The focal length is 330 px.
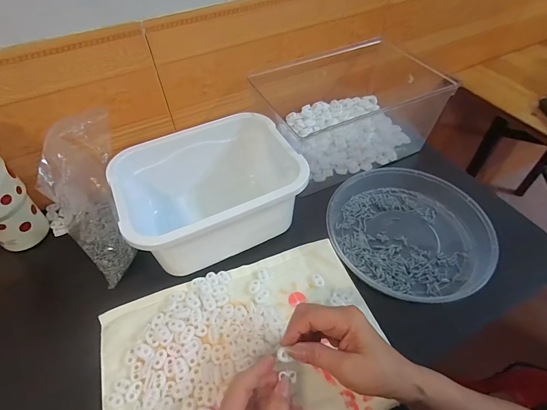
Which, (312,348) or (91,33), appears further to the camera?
(91,33)

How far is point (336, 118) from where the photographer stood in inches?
25.65

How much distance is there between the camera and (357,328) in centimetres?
31.4

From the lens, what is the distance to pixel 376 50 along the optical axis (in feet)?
2.19

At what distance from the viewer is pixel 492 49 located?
89.4 cm

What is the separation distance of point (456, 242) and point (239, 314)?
346mm

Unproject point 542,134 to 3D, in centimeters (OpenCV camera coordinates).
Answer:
(58.6, -15.3, 71.6)

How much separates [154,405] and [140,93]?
1.443ft

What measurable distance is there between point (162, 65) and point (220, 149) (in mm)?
156

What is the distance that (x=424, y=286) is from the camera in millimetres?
457

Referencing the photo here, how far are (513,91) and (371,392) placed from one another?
0.83 m

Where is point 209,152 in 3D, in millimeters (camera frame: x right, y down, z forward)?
(-107, -88, 553)

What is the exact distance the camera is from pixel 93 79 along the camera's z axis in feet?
1.59

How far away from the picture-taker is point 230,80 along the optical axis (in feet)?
1.93

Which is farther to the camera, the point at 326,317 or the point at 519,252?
the point at 519,252

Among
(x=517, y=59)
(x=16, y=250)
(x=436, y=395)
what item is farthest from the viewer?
(x=517, y=59)

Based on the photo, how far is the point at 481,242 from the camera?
486mm

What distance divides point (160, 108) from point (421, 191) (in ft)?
1.54

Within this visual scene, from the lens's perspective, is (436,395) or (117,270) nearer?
(436,395)

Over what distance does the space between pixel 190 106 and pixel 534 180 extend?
5.490 feet

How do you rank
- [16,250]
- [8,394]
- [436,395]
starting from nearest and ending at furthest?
[436,395], [8,394], [16,250]

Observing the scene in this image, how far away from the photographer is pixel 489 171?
168.0cm

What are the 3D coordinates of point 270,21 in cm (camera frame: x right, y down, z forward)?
(-0.5, -30.8, 55.4)
